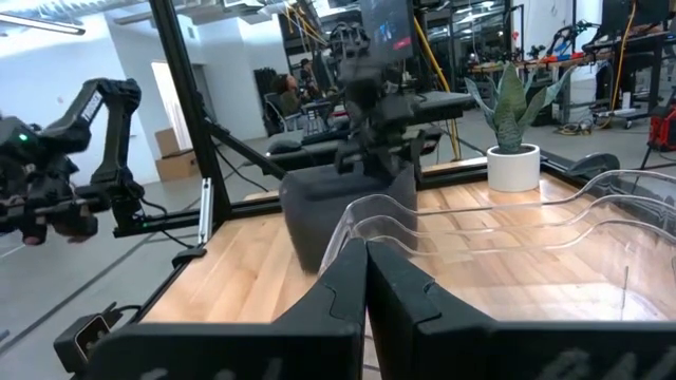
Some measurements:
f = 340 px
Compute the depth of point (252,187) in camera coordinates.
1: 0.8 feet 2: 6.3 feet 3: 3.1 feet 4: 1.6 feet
3

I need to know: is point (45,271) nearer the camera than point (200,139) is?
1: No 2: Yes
1

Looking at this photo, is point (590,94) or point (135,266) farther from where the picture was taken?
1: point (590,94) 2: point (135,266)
1

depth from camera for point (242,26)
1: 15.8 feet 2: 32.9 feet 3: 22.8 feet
1

